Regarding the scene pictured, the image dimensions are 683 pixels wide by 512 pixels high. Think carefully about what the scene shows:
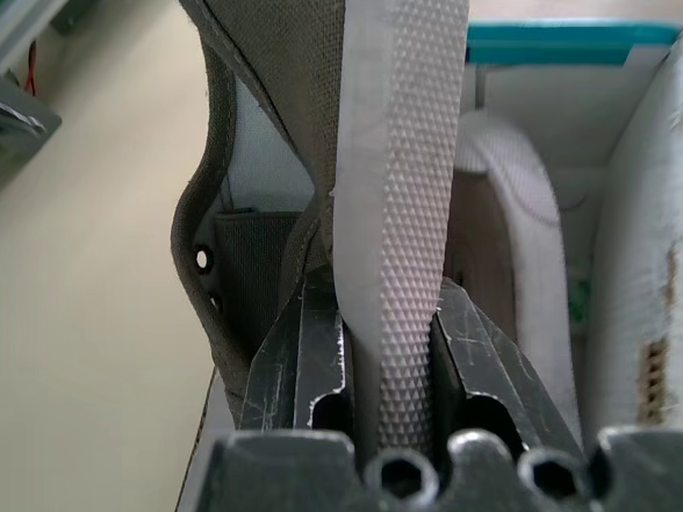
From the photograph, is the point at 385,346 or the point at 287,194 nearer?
the point at 385,346

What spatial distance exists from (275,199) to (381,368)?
2.82 inches

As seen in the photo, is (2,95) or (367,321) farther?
(2,95)

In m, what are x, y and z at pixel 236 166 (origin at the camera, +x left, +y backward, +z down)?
(0.029, -0.127, -0.025)

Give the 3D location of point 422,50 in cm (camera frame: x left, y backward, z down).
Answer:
(-1.1, -6.2, -2.8)

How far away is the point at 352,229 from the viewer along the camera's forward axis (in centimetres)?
6.3

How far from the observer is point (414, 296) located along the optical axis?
0.065 m

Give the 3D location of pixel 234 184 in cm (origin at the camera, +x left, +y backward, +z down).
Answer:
(3.0, -12.7, -2.0)

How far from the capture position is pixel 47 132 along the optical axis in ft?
1.099

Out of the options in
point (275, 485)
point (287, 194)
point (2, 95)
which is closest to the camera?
point (275, 485)

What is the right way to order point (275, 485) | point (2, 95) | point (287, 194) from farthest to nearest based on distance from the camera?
point (2, 95), point (287, 194), point (275, 485)

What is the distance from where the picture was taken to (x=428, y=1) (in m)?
0.061

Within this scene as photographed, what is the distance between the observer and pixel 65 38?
37.2 cm

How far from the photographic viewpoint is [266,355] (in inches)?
2.43

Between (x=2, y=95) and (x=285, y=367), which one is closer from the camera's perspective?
(x=285, y=367)

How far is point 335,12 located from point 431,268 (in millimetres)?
42

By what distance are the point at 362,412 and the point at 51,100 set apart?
1.292 feet

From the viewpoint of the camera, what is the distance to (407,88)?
0.061 m

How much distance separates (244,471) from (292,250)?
0.078 metres

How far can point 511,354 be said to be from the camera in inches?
2.50

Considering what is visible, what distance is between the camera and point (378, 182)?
0.061 meters
